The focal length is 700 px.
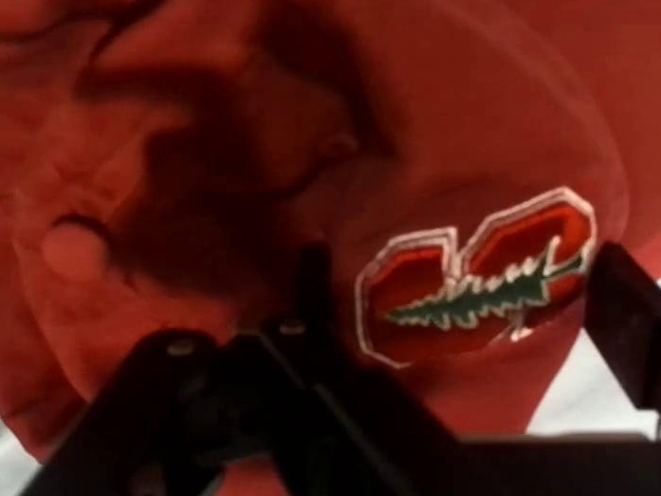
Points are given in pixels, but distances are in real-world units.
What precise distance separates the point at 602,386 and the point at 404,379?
0.133m

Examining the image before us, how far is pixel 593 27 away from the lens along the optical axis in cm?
15.7

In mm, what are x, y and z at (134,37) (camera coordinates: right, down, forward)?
(-37, -39, 128)

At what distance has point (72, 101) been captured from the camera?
13.6cm

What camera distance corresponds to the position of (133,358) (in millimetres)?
114

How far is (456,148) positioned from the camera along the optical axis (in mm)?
130

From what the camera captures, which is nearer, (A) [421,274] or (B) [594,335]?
(A) [421,274]

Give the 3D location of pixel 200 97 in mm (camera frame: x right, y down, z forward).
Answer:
(-25, -29, 133)

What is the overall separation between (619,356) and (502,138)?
5.4cm

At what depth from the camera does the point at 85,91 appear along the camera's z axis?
0.134 m

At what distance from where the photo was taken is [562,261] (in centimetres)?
14.6

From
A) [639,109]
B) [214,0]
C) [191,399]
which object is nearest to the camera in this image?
[191,399]

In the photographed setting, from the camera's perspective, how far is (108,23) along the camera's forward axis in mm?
131

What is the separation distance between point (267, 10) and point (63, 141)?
49 millimetres

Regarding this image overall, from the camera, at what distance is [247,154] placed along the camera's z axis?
13.8 cm

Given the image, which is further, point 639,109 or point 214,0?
point 639,109

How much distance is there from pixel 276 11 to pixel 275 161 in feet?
0.094

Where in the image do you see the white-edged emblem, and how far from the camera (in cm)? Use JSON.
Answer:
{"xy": [455, 339], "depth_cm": 14.5}
